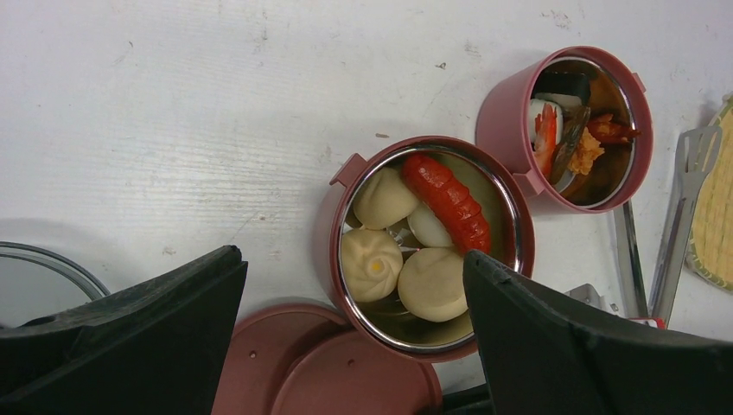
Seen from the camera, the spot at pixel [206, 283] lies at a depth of 11.3 cm.
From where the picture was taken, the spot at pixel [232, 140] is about 29.1 cm away.
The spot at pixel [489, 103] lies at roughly 34.8 cm from the camera.
